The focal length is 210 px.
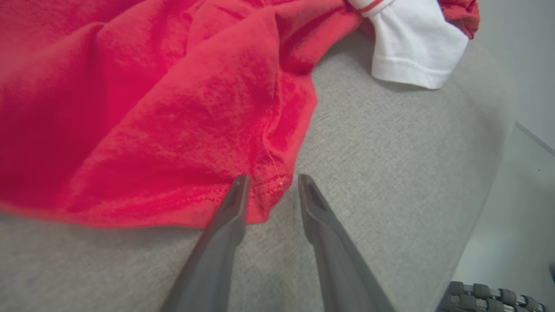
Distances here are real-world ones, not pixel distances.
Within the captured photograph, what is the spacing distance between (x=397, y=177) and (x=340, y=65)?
3.92 inches

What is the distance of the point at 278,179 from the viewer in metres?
0.103

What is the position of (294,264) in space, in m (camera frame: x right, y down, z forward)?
(0.007, 0.043, 0.093)

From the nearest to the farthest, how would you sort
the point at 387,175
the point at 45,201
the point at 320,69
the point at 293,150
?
the point at 45,201 < the point at 293,150 < the point at 387,175 < the point at 320,69

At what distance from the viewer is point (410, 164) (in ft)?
0.485

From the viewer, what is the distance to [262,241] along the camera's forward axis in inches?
3.63

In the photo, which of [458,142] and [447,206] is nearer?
[447,206]

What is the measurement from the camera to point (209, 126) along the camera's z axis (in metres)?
0.092

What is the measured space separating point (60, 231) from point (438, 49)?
0.920 feet

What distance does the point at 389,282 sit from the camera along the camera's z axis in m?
0.105

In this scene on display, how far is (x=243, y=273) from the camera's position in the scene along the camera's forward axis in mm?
84

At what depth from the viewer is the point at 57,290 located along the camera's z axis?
0.208 feet

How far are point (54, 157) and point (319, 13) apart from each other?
0.155 m

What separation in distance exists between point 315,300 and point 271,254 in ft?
0.088

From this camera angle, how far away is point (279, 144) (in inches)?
4.37

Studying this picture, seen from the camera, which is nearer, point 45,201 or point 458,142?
point 45,201

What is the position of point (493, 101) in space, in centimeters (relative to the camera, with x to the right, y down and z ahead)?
(27.6, -8.3, 25.9)

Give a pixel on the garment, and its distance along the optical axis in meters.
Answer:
(152, 108), 0.079 meters
